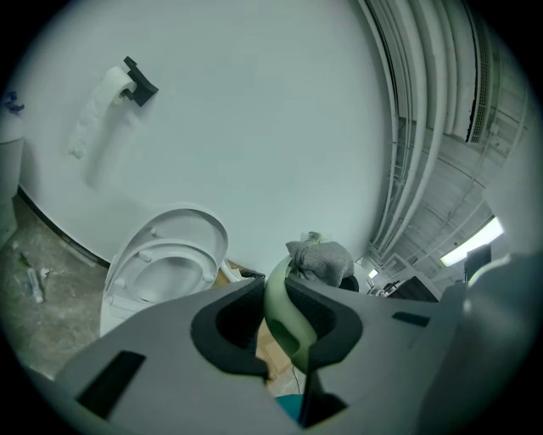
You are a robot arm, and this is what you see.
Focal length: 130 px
Depth check: which is nearer the camera, the spot at pixel 387,200 or the cloth at 321,260? the cloth at 321,260
Estimate the camera's range to the spot at pixel 216,253. (Unit: centimeters) 51.2 cm
The spot at pixel 262,172 or the spot at pixel 366,204, which one's closer? the spot at pixel 262,172
